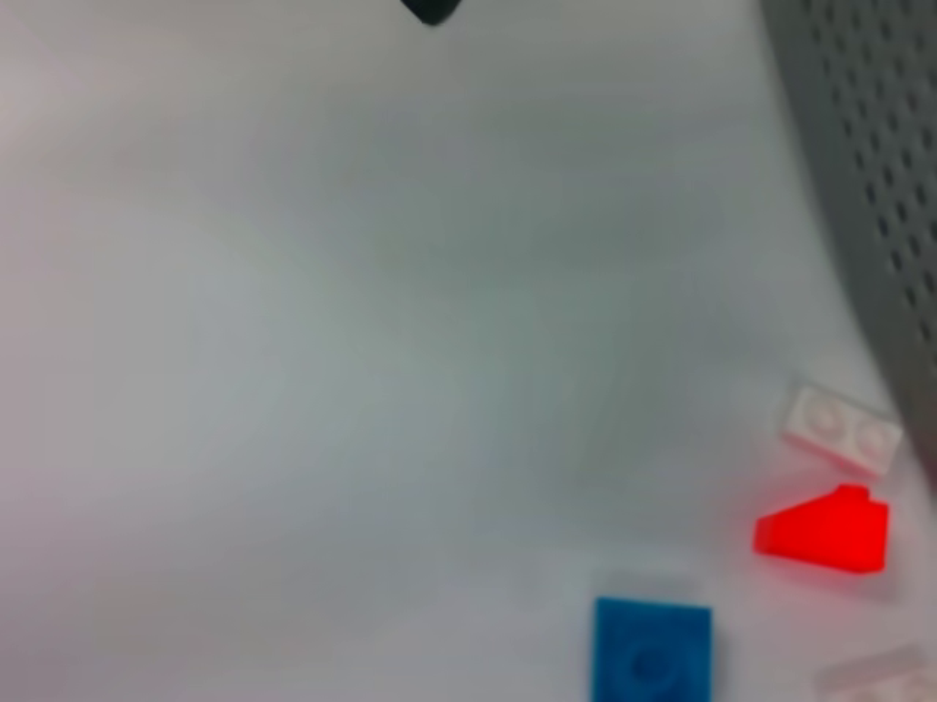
Is the red block at (x=824, y=531) too wide to be grasped by fingers that can open only to 1 cm? (yes/no)

Yes

To place the white block at (x=839, y=424) at the blue block at (x=652, y=650), which direction across the image would it travel, left or right?

left

The red block at (x=824, y=531) is the destination. Which way should the blue block at (x=652, y=650) be pushed: left or right?

right

Say whether the blue block at (x=652, y=650) appears up or down from the white block at (x=839, y=424) in the image.

down

Measured from the red block at (x=824, y=531), is the white block at (x=839, y=424) up or down in the camera frame?

up

